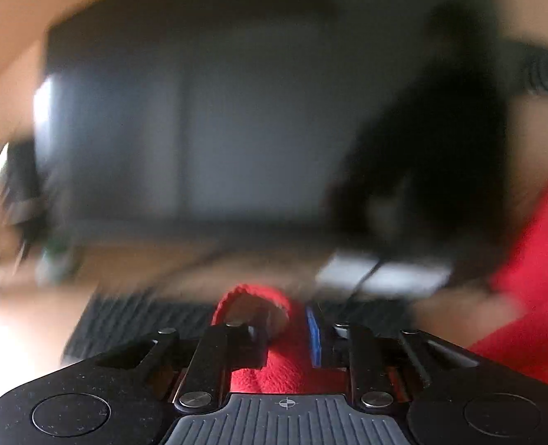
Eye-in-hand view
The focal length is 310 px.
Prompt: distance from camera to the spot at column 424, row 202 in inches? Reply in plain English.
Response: The camera is 11.4 in from the spot at column 424, row 202.

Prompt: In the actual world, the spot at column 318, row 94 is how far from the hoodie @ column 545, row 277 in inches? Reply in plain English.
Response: They're about 12.3 in apart.

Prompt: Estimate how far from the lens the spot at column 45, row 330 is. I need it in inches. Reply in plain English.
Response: Maybe 12.9 in.

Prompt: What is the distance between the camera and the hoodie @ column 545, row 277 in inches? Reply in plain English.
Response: I'd say 9.1 in.

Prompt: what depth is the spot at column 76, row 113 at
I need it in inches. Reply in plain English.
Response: Approximately 14.2 in.

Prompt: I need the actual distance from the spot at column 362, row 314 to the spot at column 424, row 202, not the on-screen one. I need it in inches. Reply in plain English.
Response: My estimate is 5.2 in.

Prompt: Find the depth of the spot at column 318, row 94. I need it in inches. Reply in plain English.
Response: Looks like 11.4 in.

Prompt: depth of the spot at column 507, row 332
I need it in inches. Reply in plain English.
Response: The camera is 9.0 in from the spot at column 507, row 332.

